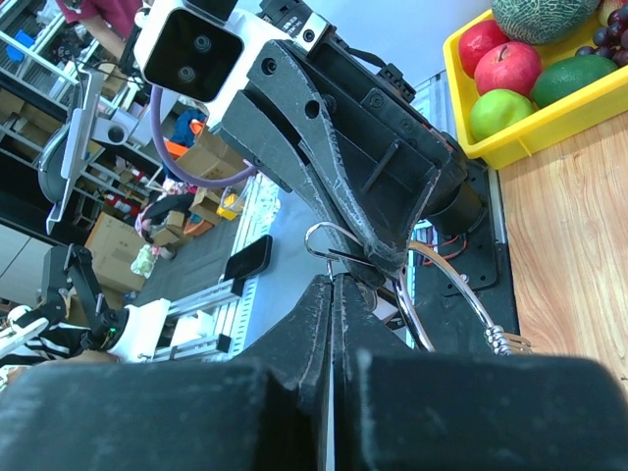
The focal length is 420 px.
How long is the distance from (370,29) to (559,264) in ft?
1.523

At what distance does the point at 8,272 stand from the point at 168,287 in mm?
1699

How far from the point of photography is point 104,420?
0.032 metres

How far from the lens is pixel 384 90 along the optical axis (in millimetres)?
202

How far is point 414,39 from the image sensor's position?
0.660 m

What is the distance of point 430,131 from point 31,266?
4.535 m

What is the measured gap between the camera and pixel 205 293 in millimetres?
888

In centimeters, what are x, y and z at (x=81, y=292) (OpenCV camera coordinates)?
(-53.2, 13.2, 98.7)

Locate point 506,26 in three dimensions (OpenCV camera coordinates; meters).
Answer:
(0.233, -0.252, 0.492)

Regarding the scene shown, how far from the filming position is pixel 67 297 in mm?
988

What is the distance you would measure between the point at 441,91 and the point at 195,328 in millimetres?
643

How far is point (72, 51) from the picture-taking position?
3808 millimetres

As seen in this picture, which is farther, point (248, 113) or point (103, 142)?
point (103, 142)

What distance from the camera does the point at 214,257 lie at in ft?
9.541

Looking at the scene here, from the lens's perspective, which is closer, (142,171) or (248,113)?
(248,113)

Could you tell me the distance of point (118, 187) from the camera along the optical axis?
4.458m

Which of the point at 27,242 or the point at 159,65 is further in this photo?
the point at 27,242
